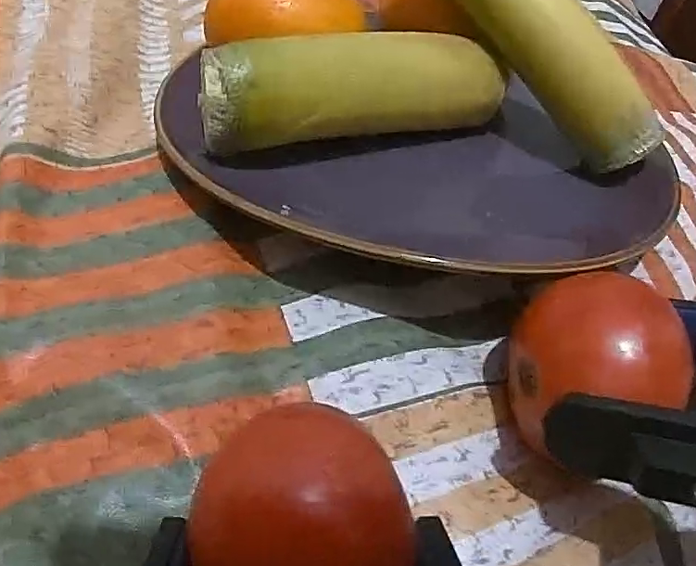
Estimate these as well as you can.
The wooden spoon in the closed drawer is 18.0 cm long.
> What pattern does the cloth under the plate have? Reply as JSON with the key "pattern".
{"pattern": "striped"}
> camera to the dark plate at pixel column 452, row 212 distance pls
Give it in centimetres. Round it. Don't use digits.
Eighteen centimetres
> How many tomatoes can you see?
I can see two tomatoes.
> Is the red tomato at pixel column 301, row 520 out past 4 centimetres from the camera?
Yes
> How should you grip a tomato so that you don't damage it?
Gently, with light, even pressure
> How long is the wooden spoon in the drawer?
The wooden spoon is 18.0 cm long.
